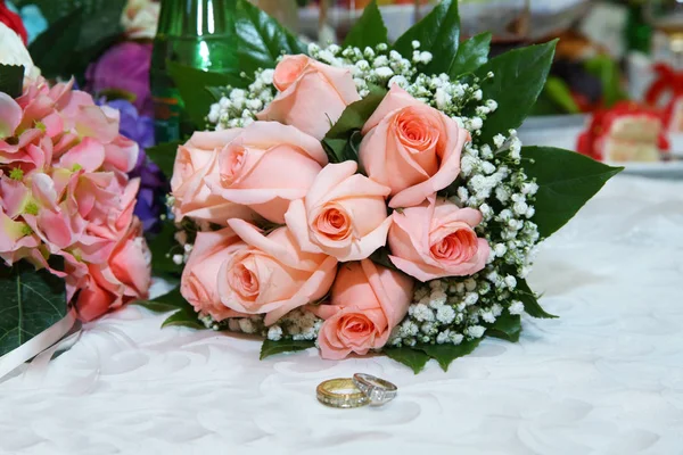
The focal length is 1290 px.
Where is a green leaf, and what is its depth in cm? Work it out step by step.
Pixel: (513, 85)
Edges: (482, 141), (539, 44)
Apparent size = √((539 − 482)² + (141 − 44)²) = 113 px
Physical size ≈ 5.2 cm
Distance from the camera = focal length × physical size ÷ apparent size = 1290 × 5.2 ÷ 113 = 59.4 cm
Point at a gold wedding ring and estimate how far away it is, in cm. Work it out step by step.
Pixel: (340, 394)
Edges: (318, 389), (369, 398)
Apparent size = √((369 − 318)² + (398 − 389)²) = 52 px
Physical size ≈ 2.1 cm
Distance from the camera = focal length × physical size ÷ apparent size = 1290 × 2.1 ÷ 52 = 52.1 cm
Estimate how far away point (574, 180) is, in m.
0.590
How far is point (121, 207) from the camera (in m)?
0.635
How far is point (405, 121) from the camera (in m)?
0.560
